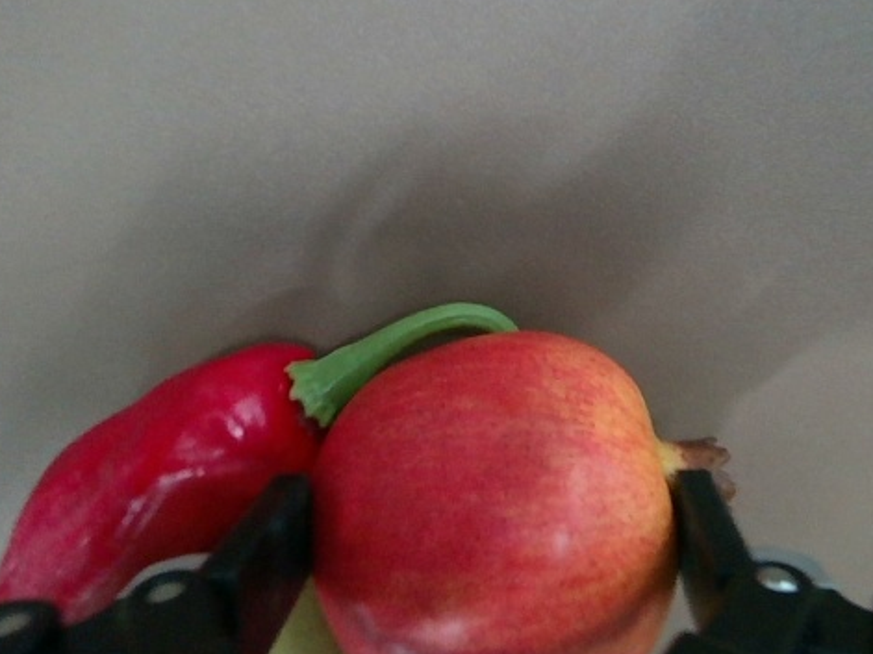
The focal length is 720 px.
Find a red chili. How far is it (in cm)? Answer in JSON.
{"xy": [156, 471], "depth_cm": 14.5}
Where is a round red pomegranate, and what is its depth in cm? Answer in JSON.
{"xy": [499, 506], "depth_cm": 12.5}
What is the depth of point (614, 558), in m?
0.125
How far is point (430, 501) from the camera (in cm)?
12.7
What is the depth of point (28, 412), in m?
0.184
